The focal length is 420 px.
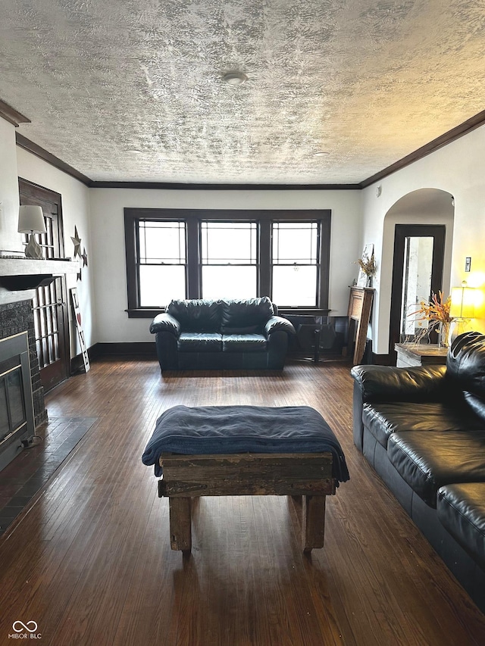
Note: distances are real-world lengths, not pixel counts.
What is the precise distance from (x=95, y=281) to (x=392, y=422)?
18.3ft

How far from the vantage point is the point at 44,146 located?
4547 mm

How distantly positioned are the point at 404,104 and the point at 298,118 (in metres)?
0.87

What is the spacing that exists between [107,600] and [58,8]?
9.21ft

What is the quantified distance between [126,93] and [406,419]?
3048 mm

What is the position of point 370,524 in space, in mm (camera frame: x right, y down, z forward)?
(735, 1154, 2387)

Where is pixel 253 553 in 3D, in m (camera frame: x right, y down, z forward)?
(0.06, 1.18, 2.14)

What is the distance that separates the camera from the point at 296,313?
23.3 ft

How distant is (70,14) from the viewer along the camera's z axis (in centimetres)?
211

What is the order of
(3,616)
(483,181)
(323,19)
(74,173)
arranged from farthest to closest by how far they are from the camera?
(74,173) → (483,181) → (323,19) → (3,616)

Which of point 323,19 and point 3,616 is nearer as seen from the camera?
point 3,616

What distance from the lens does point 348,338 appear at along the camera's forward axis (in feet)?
22.5

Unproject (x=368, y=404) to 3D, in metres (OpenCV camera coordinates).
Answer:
(0.94, 0.60, 3.09)

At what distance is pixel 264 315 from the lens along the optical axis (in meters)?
6.57

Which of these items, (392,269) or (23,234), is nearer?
(23,234)

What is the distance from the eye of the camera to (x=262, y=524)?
2.39 meters

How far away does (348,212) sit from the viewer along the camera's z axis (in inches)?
273

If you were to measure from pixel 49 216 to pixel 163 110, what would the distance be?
2431 millimetres

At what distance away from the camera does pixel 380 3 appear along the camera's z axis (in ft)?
6.64

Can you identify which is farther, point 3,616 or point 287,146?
point 287,146

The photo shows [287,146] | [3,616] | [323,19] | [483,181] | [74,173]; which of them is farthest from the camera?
[74,173]

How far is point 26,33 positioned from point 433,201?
470cm

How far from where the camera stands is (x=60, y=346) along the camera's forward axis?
5363 millimetres
